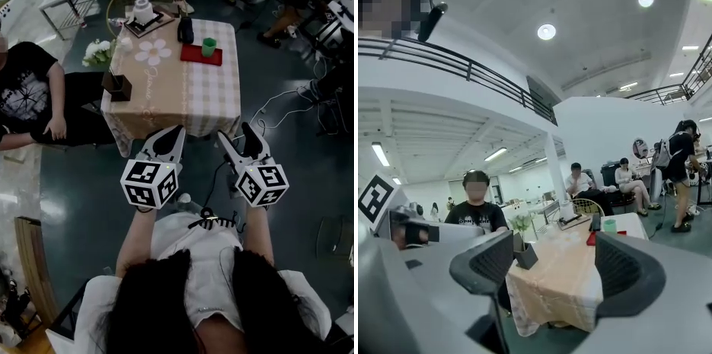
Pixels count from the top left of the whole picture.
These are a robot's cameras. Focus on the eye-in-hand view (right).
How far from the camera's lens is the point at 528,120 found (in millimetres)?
2517

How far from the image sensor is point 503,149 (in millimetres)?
3314

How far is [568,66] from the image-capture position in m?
3.472

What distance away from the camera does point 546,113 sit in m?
3.794

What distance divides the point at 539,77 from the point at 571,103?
1589 mm

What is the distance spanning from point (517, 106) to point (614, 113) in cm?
284.6

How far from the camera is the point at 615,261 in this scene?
0.062 m

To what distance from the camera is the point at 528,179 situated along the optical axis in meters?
5.960

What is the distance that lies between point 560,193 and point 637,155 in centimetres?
251.2

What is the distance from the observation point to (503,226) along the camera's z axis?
884 millimetres

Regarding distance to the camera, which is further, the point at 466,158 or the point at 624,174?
the point at 466,158

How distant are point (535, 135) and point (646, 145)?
3.500 metres

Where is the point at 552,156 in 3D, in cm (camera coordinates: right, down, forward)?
(47.0, -56.0, 306.5)

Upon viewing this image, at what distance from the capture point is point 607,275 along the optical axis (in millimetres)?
69

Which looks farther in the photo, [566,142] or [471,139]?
[566,142]

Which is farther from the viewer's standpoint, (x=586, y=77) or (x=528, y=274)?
(x=586, y=77)

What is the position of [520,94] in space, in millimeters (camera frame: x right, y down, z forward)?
(-444, -2167, 2677)
